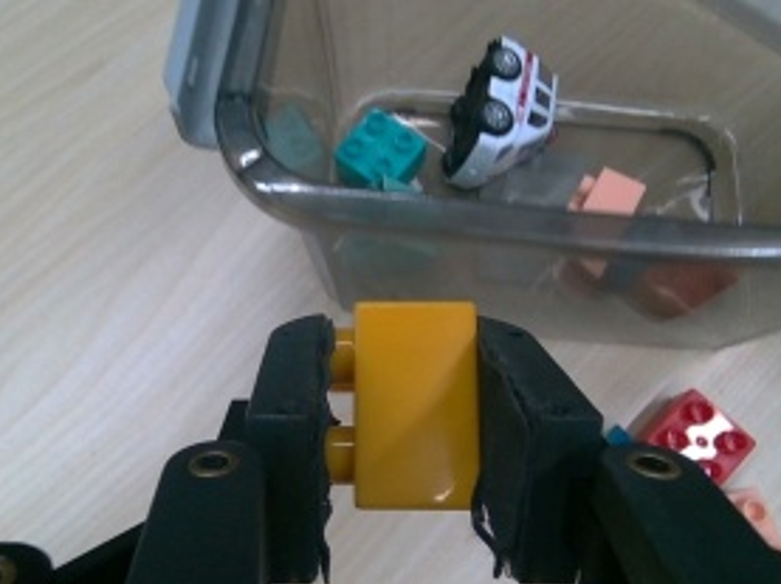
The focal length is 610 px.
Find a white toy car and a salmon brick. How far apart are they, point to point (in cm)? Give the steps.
White toy car: pixel (500, 94), depth ≈ 26.0 cm
Salmon brick: pixel (604, 193), depth ≈ 25.8 cm
Offset across the image ≈ 6.1 cm
Depth offset = 26.0 - 25.8 = 0.2 cm
Distance = √(offset across the image² + depth offset²) = √(6.1² + 0.2²) = 6.1 cm
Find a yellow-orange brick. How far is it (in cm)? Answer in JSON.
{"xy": [415, 404], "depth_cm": 9.6}
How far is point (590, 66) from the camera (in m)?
0.321
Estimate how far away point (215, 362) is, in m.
0.278
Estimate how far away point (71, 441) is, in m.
0.270
